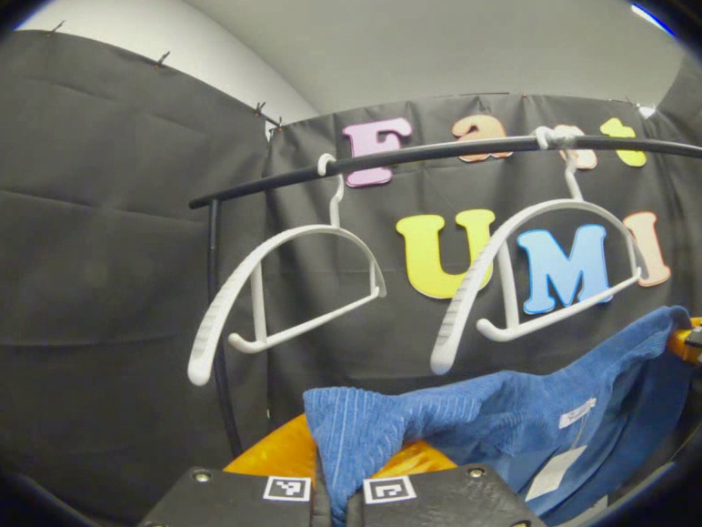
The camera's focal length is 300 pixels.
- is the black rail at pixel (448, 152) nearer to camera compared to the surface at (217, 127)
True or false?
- true
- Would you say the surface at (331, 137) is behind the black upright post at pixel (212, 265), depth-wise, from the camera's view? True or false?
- true
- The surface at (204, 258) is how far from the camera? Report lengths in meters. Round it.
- roughly 0.95 m
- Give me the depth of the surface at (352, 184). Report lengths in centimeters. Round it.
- roughly 112 cm
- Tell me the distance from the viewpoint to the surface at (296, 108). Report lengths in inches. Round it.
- roughly 88 in
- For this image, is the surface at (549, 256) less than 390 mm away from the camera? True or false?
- false
